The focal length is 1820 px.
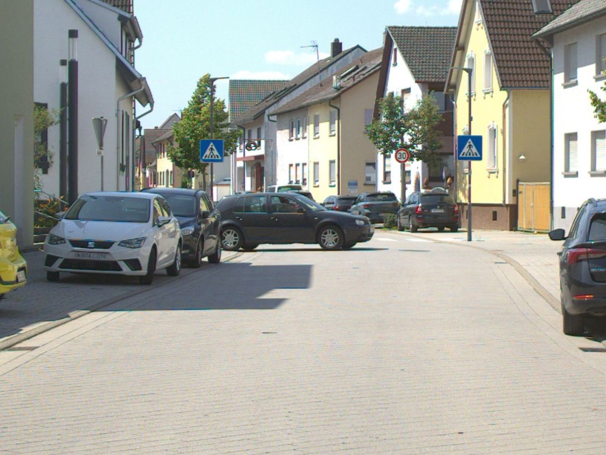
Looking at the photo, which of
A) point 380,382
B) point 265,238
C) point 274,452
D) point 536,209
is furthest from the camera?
point 536,209

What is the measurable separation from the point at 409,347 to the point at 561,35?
146 feet

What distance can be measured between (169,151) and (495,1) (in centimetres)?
1749

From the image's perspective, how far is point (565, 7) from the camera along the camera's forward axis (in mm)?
68091

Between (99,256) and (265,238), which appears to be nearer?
(99,256)

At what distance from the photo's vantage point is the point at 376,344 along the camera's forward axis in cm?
1779

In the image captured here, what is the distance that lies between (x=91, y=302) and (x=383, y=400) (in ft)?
39.2

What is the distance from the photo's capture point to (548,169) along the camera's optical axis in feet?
215

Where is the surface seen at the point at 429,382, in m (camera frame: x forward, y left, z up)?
(14.26, -0.99, -1.20)

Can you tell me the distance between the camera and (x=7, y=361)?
16455 mm

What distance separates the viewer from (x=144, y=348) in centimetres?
1766

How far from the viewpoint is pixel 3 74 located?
35487 millimetres

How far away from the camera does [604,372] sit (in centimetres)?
1554

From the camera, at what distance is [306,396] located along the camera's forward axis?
13.1 m

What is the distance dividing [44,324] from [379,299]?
6187 mm

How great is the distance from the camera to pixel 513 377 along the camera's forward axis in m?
14.9

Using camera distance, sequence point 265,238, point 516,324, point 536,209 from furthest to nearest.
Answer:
point 536,209 > point 265,238 > point 516,324

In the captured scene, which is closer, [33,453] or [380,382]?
[33,453]

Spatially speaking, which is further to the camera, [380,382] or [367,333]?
[367,333]

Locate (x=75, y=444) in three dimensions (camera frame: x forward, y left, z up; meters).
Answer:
(10.77, 1.34, -1.27)

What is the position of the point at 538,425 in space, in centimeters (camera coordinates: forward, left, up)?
(1174, -152, -127)

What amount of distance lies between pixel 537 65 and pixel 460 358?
50499mm

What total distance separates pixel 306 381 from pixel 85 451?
3855 millimetres
